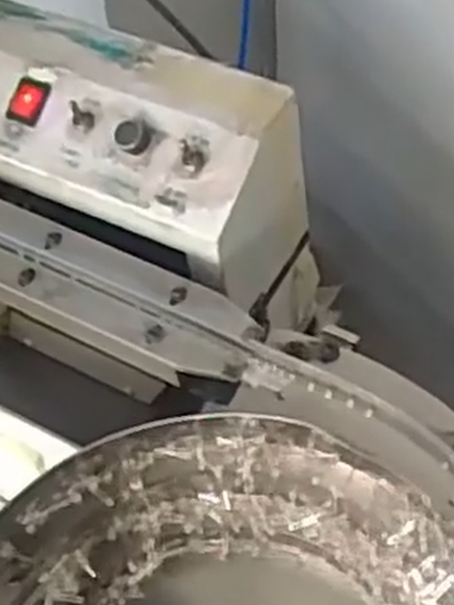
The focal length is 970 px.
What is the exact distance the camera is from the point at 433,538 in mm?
561

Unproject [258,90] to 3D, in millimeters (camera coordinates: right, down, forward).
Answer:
(21, -142, 659)

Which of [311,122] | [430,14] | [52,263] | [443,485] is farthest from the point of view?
[311,122]

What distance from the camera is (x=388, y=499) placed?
0.575 meters

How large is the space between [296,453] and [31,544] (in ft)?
0.548

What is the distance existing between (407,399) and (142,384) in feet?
0.625

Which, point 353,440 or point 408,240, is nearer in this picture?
point 353,440

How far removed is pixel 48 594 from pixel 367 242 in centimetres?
71.7

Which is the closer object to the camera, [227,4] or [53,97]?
[53,97]

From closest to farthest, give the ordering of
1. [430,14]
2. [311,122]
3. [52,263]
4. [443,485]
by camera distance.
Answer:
1. [443,485]
2. [52,263]
3. [430,14]
4. [311,122]

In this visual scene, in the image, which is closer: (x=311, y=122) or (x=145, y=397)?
(x=145, y=397)

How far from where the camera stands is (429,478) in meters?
0.565

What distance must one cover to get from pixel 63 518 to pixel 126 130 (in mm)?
248

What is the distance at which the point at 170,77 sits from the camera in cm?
66.2

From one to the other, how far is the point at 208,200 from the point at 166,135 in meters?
0.055

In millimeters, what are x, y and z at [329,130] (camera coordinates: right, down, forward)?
(120, -199, 1140)

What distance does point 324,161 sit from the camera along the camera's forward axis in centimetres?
116.9

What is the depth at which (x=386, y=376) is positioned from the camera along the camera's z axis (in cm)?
59.3

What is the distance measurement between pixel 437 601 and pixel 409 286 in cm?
66.3

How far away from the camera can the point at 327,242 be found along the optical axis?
1.220 m

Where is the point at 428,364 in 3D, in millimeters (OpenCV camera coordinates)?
(247, 77, 1189)

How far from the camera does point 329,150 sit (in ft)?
3.796

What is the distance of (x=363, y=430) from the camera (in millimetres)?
582
